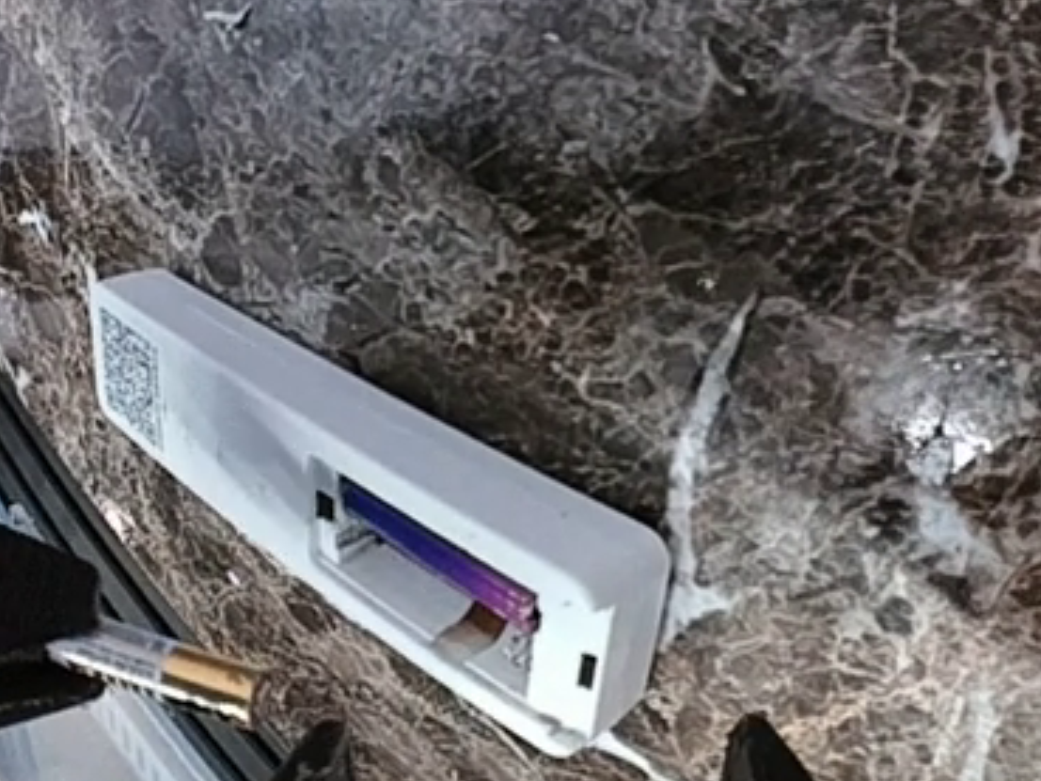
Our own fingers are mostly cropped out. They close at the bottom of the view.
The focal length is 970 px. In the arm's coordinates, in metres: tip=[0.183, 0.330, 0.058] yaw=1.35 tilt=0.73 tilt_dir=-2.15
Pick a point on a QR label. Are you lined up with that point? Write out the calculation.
QR label: pixel (131, 362)
Where the gripper would land if lowered straight down: (756, 585)
Gap right in the image ≈ -0.139 m
Gap up in the image ≈ 0.010 m
Image right, in the arm's axes = (cos(yaw), sin(yaw)) = (cos(1.35), sin(1.35)) = (0.219, 0.976)
Image up, in the arm's axes = (-sin(yaw), cos(yaw)) = (-0.976, 0.219)
Move = gap right * image right + gap up * image up = -0.139 * (0.219, 0.976) + 0.010 * (-0.976, 0.219) = (-0.040, -0.133) m
New position = tip + move = (0.183, 0.330) + (-0.040, -0.133) = (0.143, 0.197) m
Distance to move = sqrt((-0.040)^2 + (-0.133)^2) = 0.139 m
Lined up (within 0.02 m)? 0.139 >= 0.02, so no
